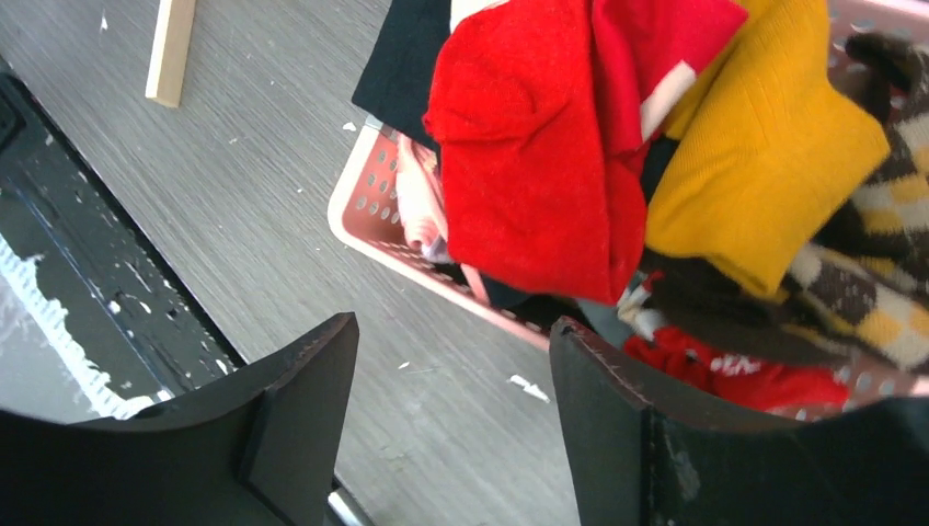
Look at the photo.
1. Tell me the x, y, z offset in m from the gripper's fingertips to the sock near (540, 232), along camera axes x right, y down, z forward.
(0.035, -0.032, 0.037)
